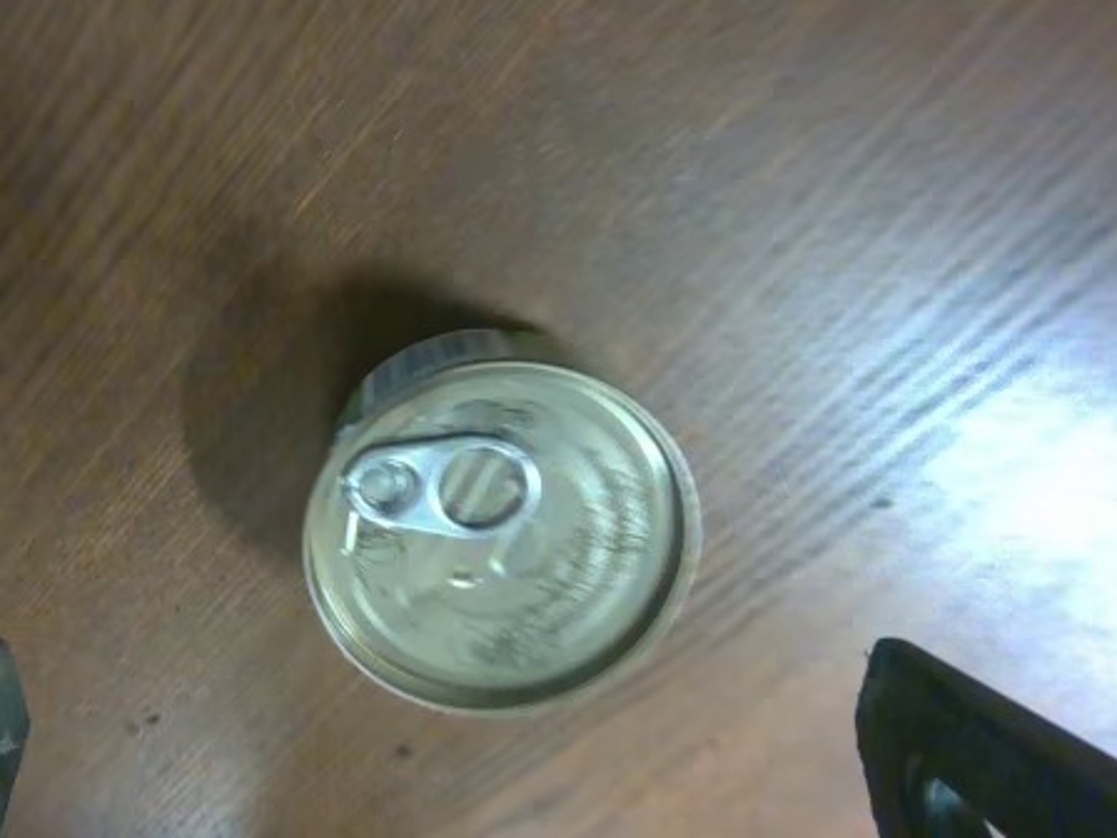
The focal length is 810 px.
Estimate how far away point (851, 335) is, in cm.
18.0
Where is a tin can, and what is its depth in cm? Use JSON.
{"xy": [507, 529], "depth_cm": 15.6}
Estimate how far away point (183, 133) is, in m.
0.162
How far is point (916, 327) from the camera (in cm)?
18.0
